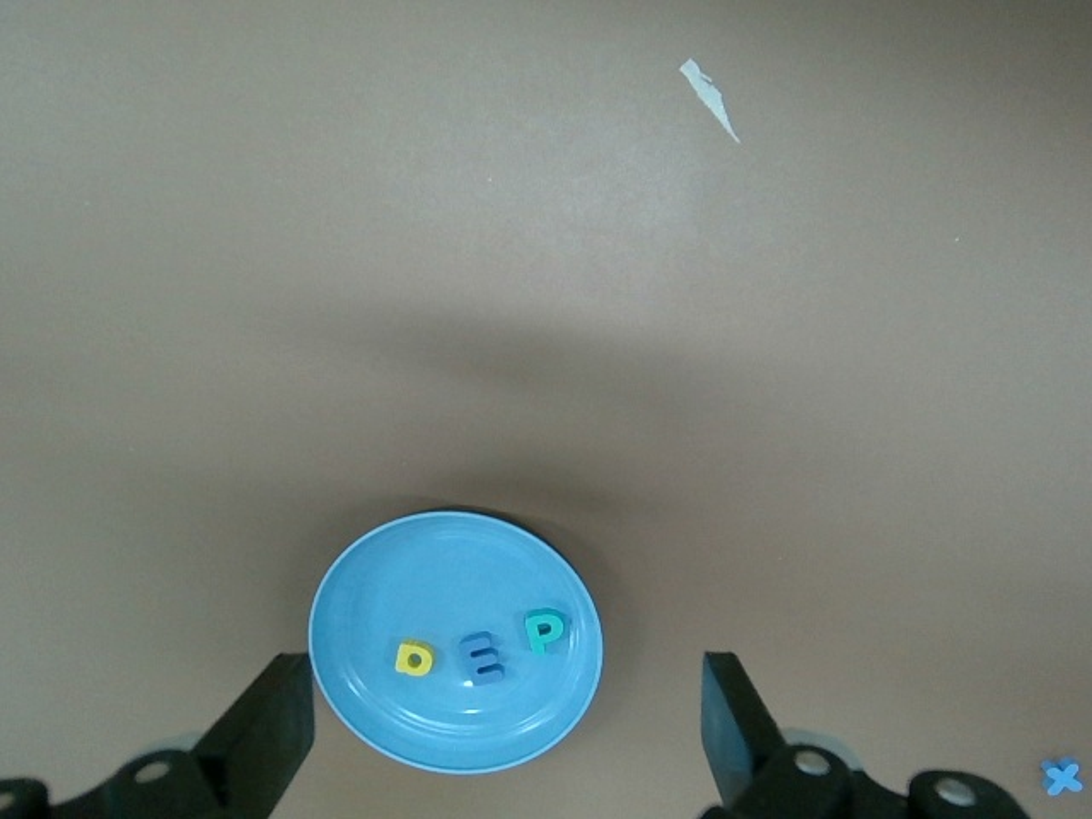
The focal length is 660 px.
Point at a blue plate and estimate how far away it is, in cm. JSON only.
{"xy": [456, 635], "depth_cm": 46.3}
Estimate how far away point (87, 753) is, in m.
0.500
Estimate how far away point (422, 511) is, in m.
0.446
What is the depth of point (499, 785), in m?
0.499
